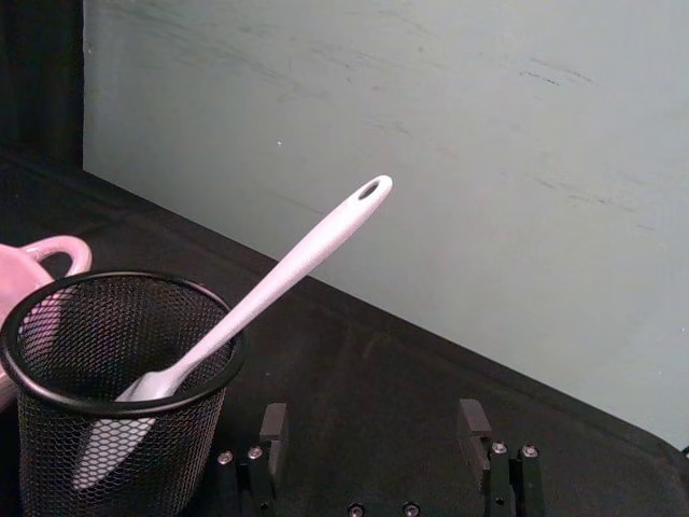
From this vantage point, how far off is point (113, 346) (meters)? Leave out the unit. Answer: 0.219
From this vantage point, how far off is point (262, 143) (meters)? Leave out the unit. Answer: 0.746
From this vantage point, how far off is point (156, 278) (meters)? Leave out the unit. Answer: 0.207
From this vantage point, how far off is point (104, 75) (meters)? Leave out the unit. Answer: 0.794
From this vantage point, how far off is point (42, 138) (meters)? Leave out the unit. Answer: 0.818
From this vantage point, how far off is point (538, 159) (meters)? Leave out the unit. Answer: 0.611
